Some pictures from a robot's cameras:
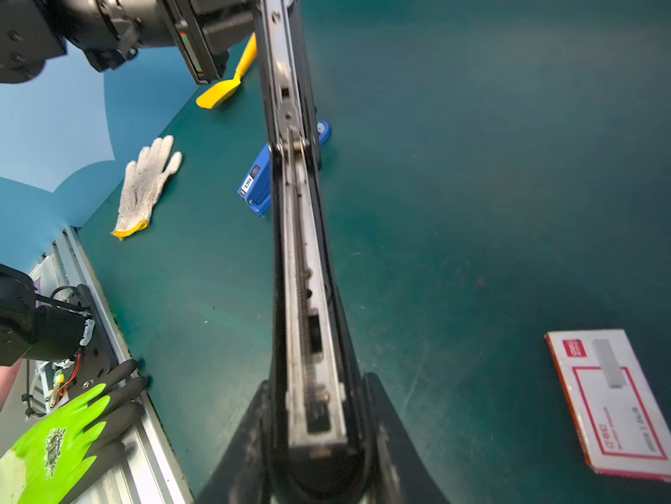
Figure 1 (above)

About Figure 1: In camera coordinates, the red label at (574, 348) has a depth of 0.202 m.
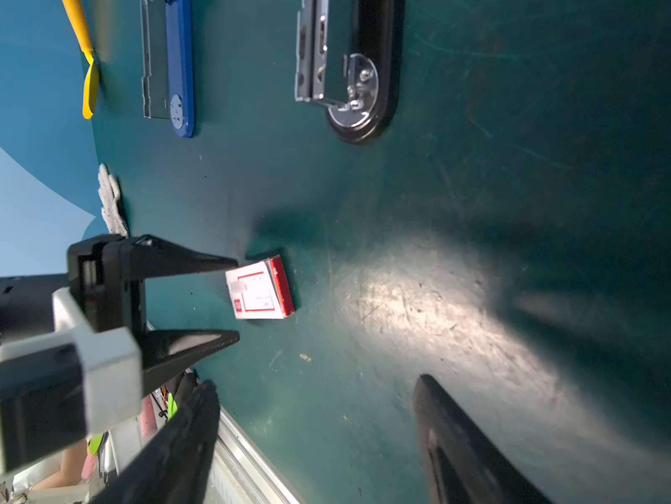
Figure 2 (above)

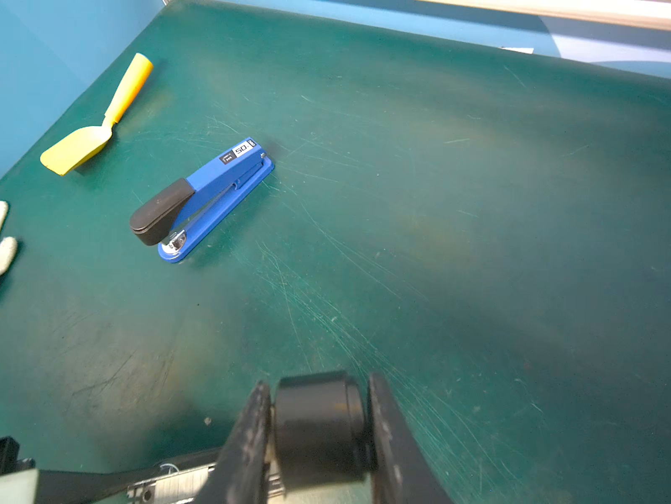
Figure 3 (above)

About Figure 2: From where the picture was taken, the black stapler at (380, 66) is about 0.117 m away.
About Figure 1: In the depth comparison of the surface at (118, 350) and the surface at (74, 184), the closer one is the surface at (118, 350).
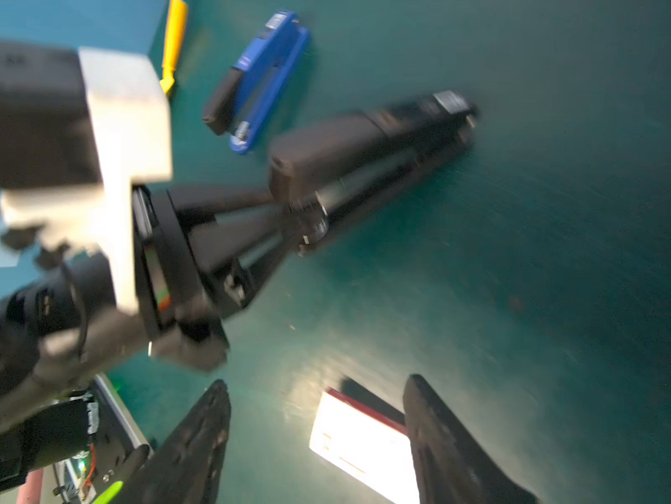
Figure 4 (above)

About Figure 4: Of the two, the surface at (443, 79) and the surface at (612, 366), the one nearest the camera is the surface at (612, 366).
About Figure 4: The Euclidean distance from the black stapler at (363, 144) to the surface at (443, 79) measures 0.134 m.
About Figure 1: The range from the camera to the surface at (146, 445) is 0.293 m.
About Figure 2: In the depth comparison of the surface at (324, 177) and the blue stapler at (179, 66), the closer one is the surface at (324, 177).
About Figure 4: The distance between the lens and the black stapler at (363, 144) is 0.150 m.
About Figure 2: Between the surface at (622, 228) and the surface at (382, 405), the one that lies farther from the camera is the surface at (382, 405).
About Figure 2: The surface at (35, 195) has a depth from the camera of 0.521 m.
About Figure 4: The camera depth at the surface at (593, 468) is 0.167 m.
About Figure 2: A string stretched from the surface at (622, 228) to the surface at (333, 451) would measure 0.193 m.
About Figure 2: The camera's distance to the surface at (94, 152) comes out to 0.576 m.
